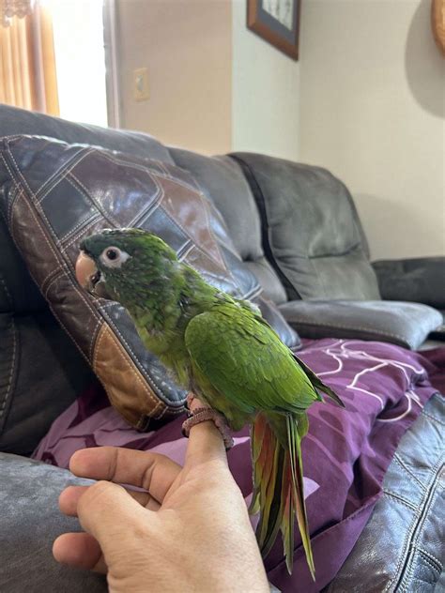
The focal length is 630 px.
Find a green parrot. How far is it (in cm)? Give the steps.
Pixel: (220, 364)
Edges: (121, 229), (313, 575)
Span in the image = sqrt((313 - 121)^2 + (575 - 229)^2) = 396 px
Real span ≈ 29.0 cm
Distance from the camera = focal length * real span / span in the image = 630 * 29.0 / 396 = 46.1 cm
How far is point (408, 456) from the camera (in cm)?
60.7
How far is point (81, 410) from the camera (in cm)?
65.7
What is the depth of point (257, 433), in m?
0.492
